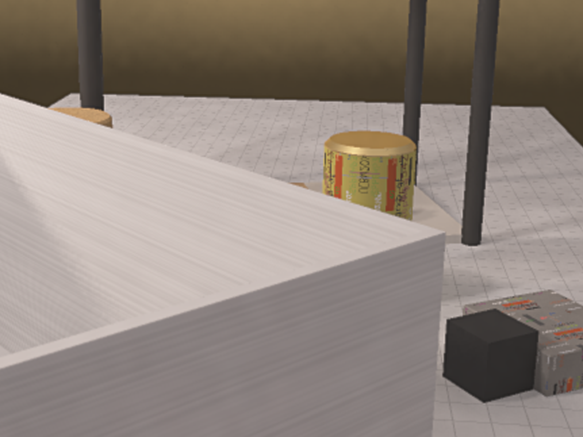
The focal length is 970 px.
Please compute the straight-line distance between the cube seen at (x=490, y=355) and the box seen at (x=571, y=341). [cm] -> Around 6.3 cm.
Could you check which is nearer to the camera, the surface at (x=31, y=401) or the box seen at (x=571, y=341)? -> The surface at (x=31, y=401) is the nearer one.
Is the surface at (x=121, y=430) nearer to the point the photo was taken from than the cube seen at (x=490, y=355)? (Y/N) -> Y
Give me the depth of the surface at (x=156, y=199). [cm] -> It's 45.8 cm away.
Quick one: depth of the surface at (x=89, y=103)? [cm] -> 75.6 cm from the camera.
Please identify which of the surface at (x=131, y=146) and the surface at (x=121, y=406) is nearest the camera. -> The surface at (x=121, y=406) is closest.
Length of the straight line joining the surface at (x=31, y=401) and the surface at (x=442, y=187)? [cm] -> Looks like 83.6 cm.
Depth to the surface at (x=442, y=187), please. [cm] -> It's 103.8 cm away.
